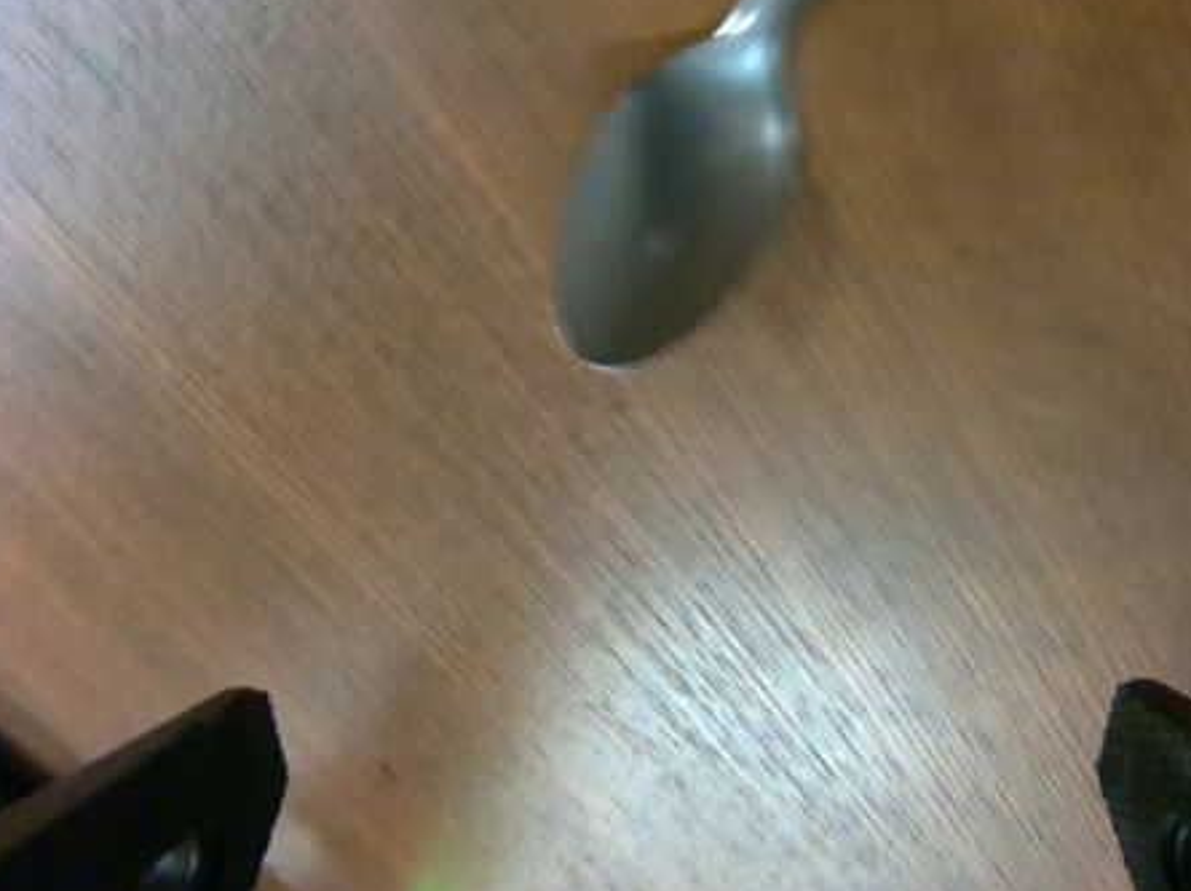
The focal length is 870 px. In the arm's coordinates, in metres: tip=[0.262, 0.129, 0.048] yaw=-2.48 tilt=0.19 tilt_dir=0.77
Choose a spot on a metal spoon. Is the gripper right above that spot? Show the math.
Metal spoon: pixel (686, 172)
Spot straight below the gripper: (760, 472)
Gap right in the image: about -0.012 m
Gap up in the image: about 0.050 m
Image right, in the arm's axes = (cos(yaw), sin(yaw)) = (cos(-2.48), sin(-2.48)) = (-0.789, -0.614)
Image up, in the arm's axes = (-sin(yaw), cos(yaw)) = (0.614, -0.789)
Move = gap right * image right + gap up * image up = -0.012 * (-0.789, -0.614) + 0.050 * (0.614, -0.789) = (0.040, -0.032) m
New position = tip + move = (0.262, 0.129) + (0.040, -0.032) = (0.302, 0.097) m
Length of the move = sqrt(0.040^2 + (-0.032)^2) = 0.051 m
Lined up (within 0.02 m)? 0.051 >= 0.02, so no
